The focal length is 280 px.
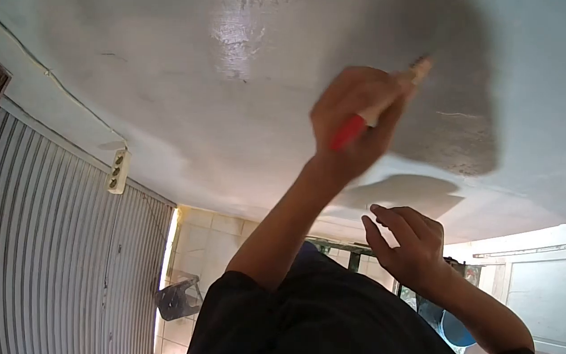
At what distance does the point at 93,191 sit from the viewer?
133.6 centimetres

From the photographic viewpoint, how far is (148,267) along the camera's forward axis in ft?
6.92

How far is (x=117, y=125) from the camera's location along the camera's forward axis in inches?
30.52

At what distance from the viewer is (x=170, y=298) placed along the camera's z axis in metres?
1.93

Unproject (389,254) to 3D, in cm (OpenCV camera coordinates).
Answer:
(13.3, 9.7, 31.9)

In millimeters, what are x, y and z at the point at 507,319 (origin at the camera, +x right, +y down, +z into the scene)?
(337, 211, 268)

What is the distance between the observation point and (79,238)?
1229 millimetres

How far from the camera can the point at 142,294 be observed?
198.3 centimetres

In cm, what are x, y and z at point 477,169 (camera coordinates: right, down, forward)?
(46.6, -2.6, 54.5)

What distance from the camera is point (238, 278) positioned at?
14.36 inches

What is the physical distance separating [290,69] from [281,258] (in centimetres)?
28.2

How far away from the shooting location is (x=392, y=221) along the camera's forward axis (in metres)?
0.30

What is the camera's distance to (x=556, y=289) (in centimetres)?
104.0
